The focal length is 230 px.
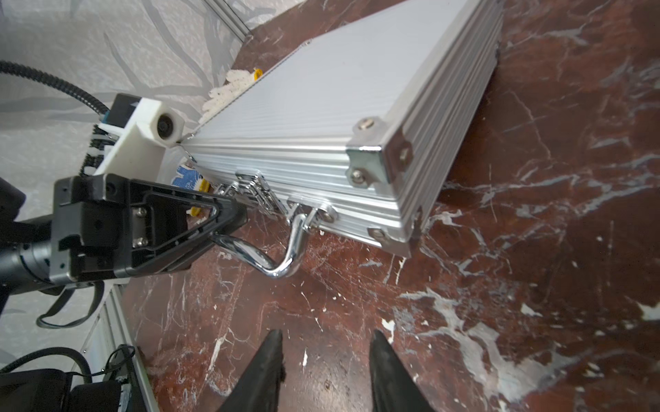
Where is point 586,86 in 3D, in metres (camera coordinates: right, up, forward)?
(0.184, 0.078, 0.161)

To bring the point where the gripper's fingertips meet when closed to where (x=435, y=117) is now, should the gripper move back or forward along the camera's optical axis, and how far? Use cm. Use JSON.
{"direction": "forward", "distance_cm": 1.7}

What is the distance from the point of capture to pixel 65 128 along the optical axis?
0.477 metres

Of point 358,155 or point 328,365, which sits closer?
point 358,155

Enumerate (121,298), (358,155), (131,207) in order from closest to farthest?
(358,155) → (131,207) → (121,298)

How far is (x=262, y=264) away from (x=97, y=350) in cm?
63.7

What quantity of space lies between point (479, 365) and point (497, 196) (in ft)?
0.353

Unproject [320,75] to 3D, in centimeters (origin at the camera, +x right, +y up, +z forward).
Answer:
(-0.1, 9.0, 17.0)

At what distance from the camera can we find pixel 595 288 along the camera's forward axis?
0.129 m

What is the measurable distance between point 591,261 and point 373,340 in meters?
0.146

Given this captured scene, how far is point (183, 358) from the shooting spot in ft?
1.060

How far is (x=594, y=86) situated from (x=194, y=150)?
299mm

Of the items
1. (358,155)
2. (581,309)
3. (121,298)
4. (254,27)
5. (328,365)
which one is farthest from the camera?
(254,27)

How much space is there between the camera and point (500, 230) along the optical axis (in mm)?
163

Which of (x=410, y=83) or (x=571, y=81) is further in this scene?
(x=571, y=81)

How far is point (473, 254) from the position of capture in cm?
16.7

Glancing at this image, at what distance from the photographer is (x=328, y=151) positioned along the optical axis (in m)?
0.102

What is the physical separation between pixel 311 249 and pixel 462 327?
0.486 ft

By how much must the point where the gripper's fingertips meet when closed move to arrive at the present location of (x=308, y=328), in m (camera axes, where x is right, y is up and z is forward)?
(-0.014, -0.059, 0.130)

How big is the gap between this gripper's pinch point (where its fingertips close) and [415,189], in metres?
0.074

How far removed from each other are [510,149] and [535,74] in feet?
0.206

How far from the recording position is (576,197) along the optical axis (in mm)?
146

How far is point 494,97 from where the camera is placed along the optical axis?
0.195 m

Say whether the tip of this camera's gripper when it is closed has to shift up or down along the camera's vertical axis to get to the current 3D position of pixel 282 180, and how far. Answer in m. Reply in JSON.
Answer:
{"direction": "up", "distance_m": 0.066}

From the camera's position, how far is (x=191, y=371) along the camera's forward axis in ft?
0.999

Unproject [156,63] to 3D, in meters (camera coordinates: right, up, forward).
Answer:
(-0.401, 0.327, 0.563)

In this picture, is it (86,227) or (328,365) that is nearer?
(86,227)
